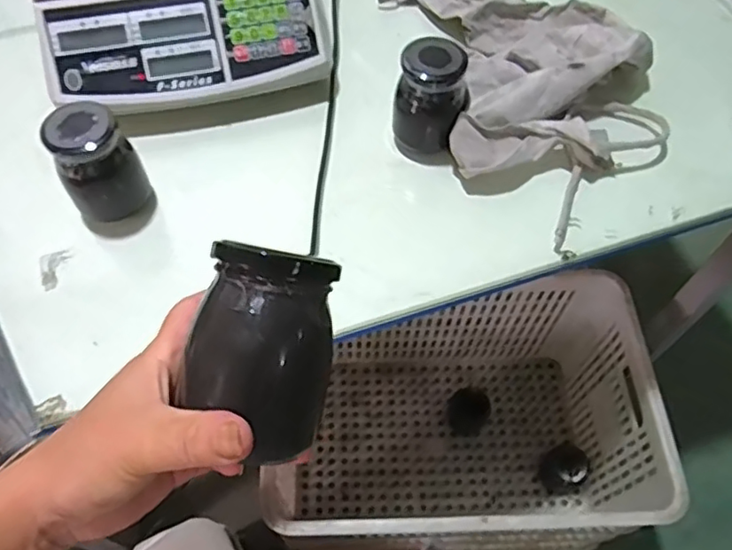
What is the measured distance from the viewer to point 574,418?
1.072 m

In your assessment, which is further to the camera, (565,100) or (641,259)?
(641,259)

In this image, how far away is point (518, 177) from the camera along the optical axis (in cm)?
59.7

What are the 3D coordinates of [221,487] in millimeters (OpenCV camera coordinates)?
(-243, 358, 1029)

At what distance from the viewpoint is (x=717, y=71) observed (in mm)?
677

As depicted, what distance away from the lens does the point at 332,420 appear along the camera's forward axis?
1.077 meters

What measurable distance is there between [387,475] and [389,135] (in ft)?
2.075

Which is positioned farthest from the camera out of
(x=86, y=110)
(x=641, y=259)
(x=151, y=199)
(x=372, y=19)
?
(x=641, y=259)

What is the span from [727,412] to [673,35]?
0.692 m

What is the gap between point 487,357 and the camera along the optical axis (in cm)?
112.8

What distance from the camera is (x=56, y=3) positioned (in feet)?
1.858

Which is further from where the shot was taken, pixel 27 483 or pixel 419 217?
pixel 419 217

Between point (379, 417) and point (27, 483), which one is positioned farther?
point (379, 417)

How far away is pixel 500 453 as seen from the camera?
3.454 feet

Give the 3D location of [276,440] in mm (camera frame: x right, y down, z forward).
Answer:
(-39, 71, 261)

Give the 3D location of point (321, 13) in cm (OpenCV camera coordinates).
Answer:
(-5.1, -29.9, 69.7)

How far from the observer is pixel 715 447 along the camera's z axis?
1.054 meters

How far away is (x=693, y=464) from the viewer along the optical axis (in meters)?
1.049

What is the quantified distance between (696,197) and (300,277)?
0.466 meters

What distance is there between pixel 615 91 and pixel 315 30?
0.324 meters

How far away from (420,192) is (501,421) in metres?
0.630

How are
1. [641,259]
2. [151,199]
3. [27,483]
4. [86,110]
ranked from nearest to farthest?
[27,483], [86,110], [151,199], [641,259]

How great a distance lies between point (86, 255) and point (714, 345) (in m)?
1.086
